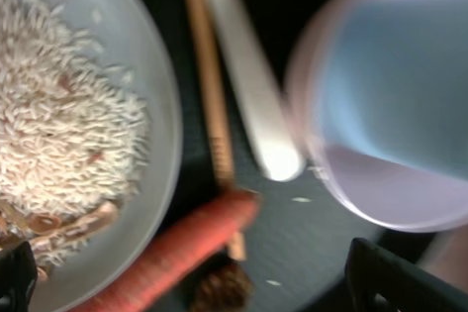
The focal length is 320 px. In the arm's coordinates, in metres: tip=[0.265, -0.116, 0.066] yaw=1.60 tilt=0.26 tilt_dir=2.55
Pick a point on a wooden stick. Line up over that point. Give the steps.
Wooden stick: at (214, 101)
Spot straight below the gripper: (171, 179)
Offset right in the picture ≈ 0.021 m
Offset up in the picture ≈ 0.037 m
Picture right, in the arm's axes = (cos(yaw), sin(yaw)) = (cos(1.60), sin(1.60)) = (-0.029, 1.000)
Picture up, in the arm's axes = (-sin(yaw), cos(yaw)) = (-1.000, -0.029)
Move = offset right × picture right + offset up × picture up = 0.021 × (-0.029, 1.000) + 0.037 × (-1.000, -0.029) = (-0.038, 0.020) m
Target = tip + move = (0.265, -0.116) + (-0.038, 0.020) = (0.227, -0.096) m
Length of the move = √((-0.038)² + 0.020²) = 0.043 m
Lined up already (within 0.02 m)? 0.043 ≥ 0.02, so no
